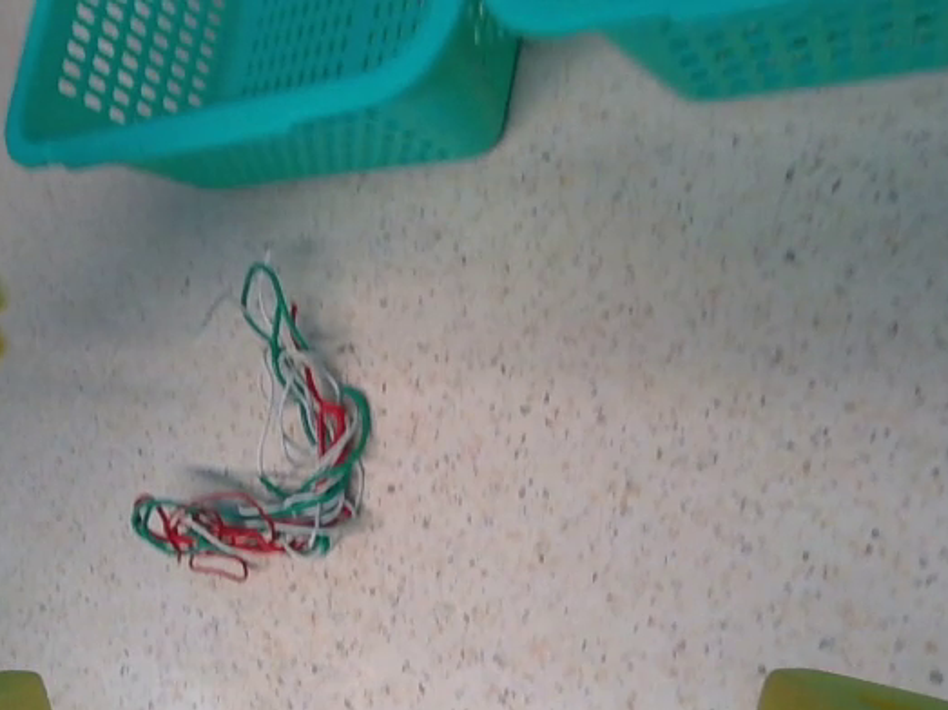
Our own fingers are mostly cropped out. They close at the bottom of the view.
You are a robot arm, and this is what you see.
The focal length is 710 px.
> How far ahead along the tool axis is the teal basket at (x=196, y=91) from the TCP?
39.7 cm
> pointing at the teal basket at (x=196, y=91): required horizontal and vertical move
left: 11.8 cm; up: 7.4 cm
